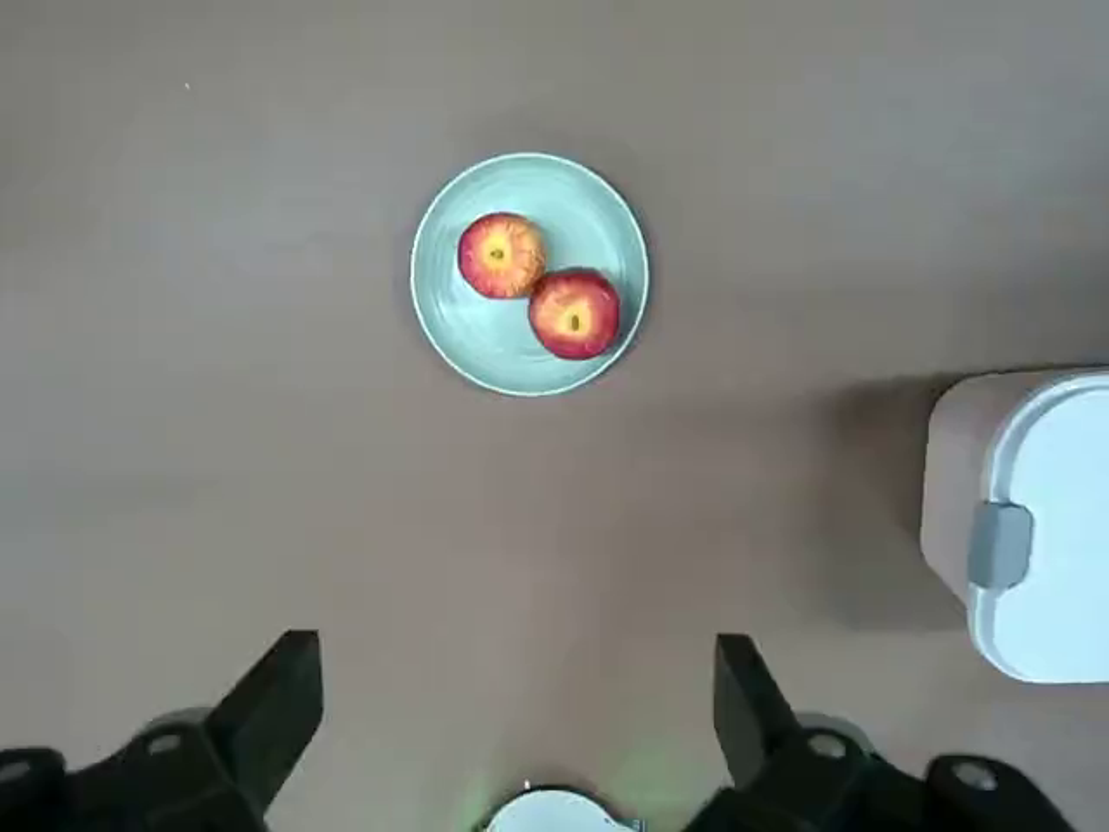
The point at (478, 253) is 6.6 centimetres above the table.
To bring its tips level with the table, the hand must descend 45.9 centimetres.
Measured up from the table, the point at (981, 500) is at 13.7 centimetres.
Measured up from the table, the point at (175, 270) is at 0.0 centimetres.
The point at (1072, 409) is 14.9 centimetres above the table.
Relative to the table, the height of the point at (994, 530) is 15.4 centimetres.
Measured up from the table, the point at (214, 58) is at 0.0 centimetres.
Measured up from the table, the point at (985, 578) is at 15.3 centimetres.
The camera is 59.7 centimetres above the table.
